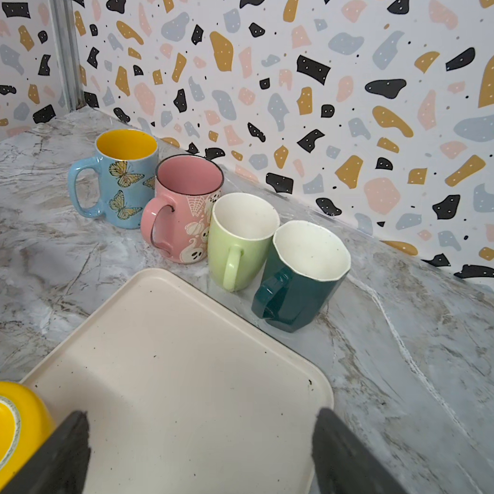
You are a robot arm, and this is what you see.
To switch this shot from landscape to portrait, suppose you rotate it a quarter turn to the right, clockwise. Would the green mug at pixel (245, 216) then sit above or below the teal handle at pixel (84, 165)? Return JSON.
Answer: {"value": "below"}
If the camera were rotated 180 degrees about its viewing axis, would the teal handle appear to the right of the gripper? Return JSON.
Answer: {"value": "yes"}
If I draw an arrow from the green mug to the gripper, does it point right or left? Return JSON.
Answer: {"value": "left"}
